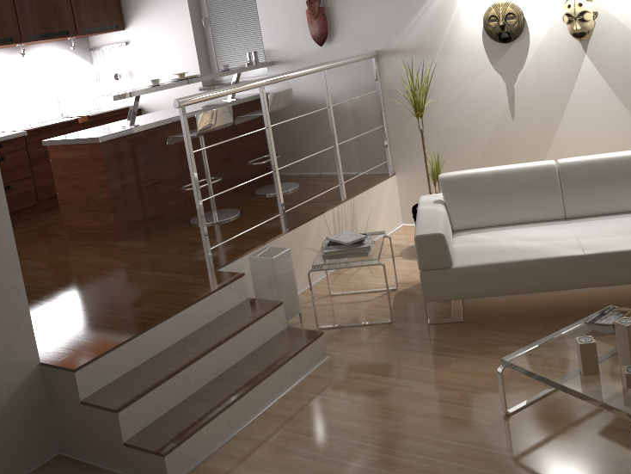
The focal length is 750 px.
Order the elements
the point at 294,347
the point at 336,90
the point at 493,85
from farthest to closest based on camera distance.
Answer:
1. the point at 336,90
2. the point at 493,85
3. the point at 294,347

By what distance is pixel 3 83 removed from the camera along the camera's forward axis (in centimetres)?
726

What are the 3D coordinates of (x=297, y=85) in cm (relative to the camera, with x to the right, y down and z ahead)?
(-17, -135, 664)

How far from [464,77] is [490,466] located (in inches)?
132

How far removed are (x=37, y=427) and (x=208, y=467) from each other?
87cm

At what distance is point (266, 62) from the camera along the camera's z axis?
261 inches

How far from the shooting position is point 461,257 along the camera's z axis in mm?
4305

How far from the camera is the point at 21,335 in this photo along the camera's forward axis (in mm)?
3593

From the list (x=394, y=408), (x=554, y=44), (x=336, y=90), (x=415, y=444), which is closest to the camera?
(x=415, y=444)

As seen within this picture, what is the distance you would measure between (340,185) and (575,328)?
8.29 ft

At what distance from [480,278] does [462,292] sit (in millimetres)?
127

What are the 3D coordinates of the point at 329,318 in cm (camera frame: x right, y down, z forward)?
(9, 49, 481)

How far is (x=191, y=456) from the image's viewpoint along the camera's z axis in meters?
3.47

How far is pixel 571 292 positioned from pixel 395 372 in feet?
4.28

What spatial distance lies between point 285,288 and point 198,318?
0.69 meters

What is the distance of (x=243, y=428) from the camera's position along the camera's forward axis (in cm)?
373

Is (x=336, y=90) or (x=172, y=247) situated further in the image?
(x=336, y=90)

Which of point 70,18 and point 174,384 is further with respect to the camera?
point 70,18

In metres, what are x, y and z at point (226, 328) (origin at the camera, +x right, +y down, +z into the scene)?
(-0.47, 0.47, 4.12)

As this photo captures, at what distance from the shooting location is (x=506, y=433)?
131 inches

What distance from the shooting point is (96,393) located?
363 cm

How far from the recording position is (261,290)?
4681 millimetres

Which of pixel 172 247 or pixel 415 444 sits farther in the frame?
pixel 172 247
